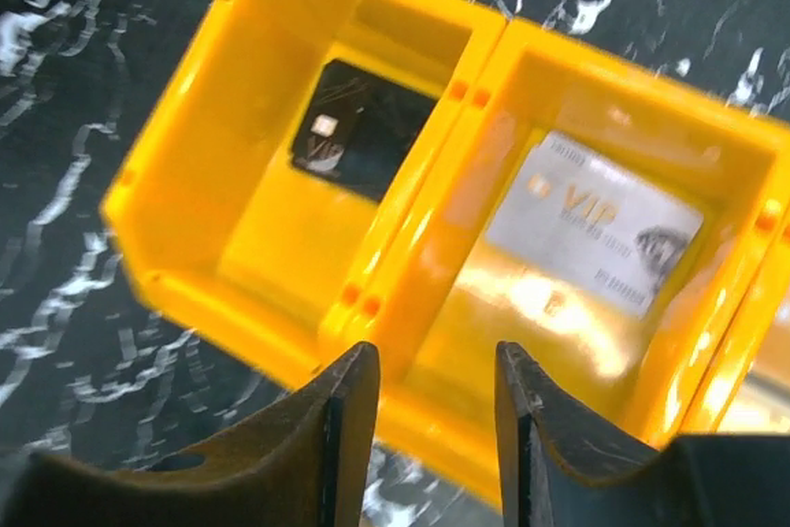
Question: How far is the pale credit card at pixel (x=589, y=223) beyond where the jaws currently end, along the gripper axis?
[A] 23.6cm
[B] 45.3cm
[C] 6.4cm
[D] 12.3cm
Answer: [D]

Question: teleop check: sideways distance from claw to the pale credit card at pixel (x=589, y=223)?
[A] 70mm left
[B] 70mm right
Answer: [B]

